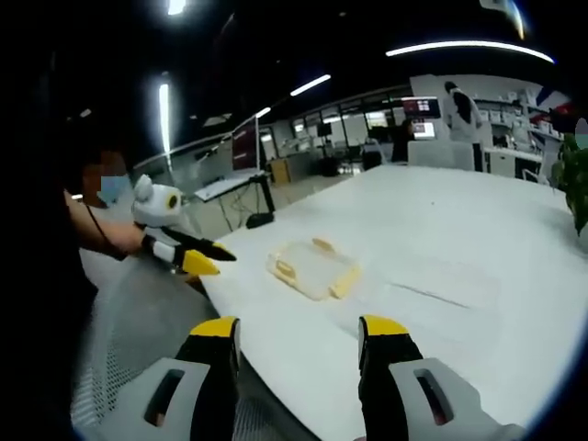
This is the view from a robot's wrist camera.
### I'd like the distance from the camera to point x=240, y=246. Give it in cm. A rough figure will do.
~52 centimeters.

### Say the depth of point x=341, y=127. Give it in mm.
~4473 millimeters.

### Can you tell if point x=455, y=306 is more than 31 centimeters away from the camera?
Nope.

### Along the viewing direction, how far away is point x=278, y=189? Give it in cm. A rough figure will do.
~451 centimeters.

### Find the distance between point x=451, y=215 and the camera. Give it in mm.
~390 millimeters.

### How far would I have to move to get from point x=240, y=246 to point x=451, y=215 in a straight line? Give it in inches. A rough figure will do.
~23 inches.

